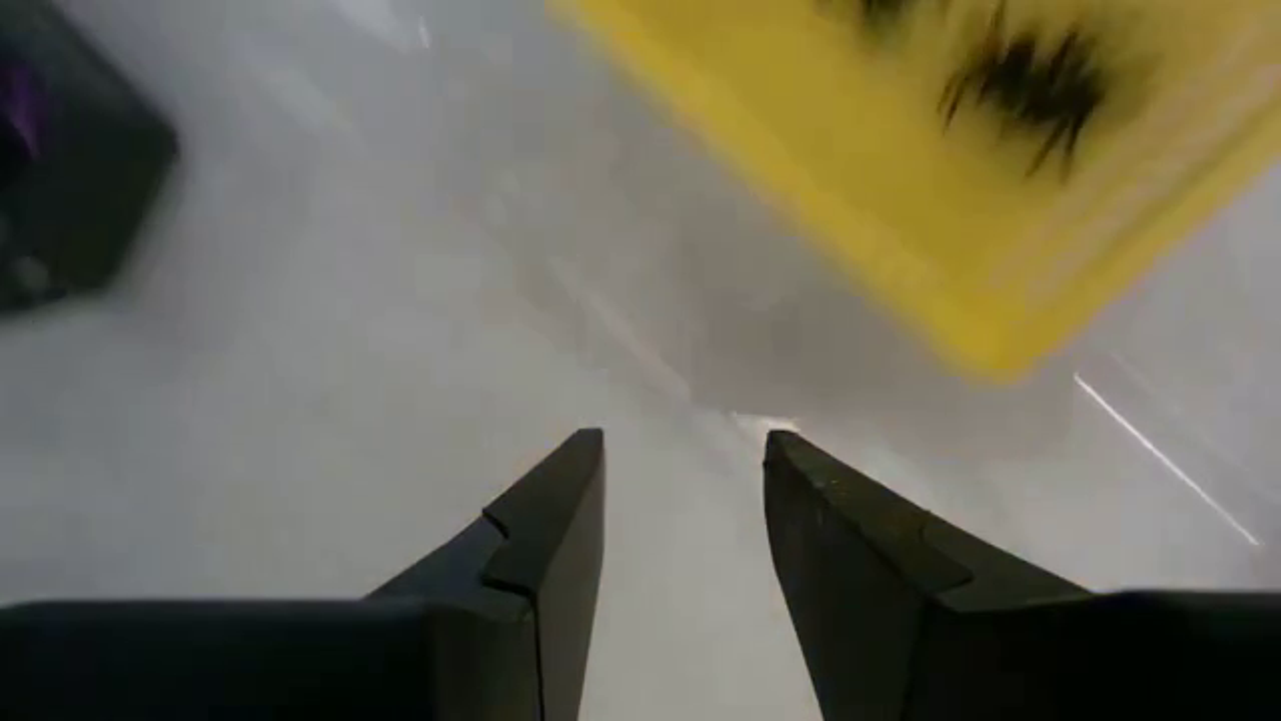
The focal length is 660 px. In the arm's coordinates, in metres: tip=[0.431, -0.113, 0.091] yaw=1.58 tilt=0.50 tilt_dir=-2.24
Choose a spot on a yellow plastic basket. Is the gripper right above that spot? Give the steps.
Yellow plastic basket: at (993, 249)
Going straight down, the gripper lands at: (792, 406)
Offset right in the picture ≈ 0.050 m
Offset up in the picture ≈ 0.043 m
Picture right, in the arm's axes = (cos(yaw), sin(yaw)) = (cos(1.58), sin(1.58)) = (-0.009, 1.000)
Picture up, in the arm's axes = (-sin(yaw), cos(yaw)) = (-1.000, -0.009)
Move = offset right * picture right + offset up * picture up = 0.050 * (-0.009, 1.000) + 0.043 * (-1.000, -0.009) = (-0.043, 0.050) m
Target = tip + move = (0.431, -0.113) + (-0.043, 0.050) = (0.388, -0.063) m
Distance to move = sqrt((-0.043)^2 + 0.050^2) = 0.066 m
Lined up (within 0.02 m)? 0.066 >= 0.02, so no
